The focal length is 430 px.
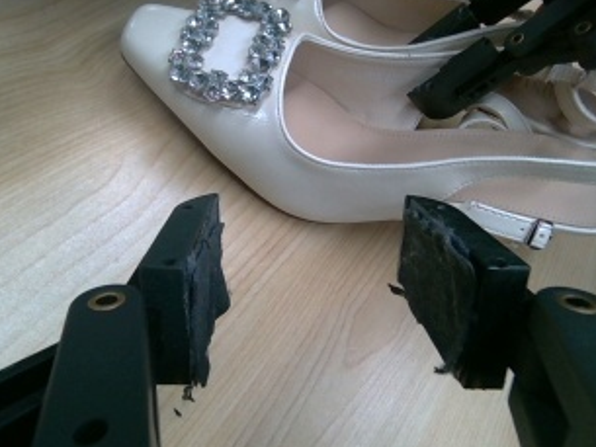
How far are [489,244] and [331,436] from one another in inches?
4.89

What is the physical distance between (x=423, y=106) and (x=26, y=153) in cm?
17.5

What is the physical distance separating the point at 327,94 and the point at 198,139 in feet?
0.24

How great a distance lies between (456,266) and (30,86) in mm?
178

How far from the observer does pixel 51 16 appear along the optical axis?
18.5 centimetres

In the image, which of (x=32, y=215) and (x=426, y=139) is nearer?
(x=32, y=215)

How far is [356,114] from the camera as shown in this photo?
0.22m

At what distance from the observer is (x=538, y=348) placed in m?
0.07

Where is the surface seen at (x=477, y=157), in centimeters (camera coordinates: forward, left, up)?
(16.8, -6.9, 2.6)

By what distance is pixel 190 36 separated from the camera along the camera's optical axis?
167 mm

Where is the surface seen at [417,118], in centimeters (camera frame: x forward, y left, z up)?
(21.8, -6.0, 5.3)

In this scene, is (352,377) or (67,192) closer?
(67,192)

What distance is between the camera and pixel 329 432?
6.83 inches

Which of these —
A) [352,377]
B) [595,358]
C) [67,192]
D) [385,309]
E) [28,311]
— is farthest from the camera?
[385,309]

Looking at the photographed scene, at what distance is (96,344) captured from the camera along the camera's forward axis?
0.06 m

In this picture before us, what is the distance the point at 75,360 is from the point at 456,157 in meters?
0.17

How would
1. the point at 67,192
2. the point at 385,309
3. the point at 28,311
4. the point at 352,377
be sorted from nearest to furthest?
1. the point at 28,311
2. the point at 67,192
3. the point at 352,377
4. the point at 385,309

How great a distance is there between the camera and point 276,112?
168 millimetres

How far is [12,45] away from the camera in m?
0.17

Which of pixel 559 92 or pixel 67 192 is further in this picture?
pixel 559 92

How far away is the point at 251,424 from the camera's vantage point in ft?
0.53

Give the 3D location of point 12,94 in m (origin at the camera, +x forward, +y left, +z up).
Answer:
(0.164, 0.116, 0.053)

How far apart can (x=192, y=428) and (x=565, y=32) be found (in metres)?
0.20
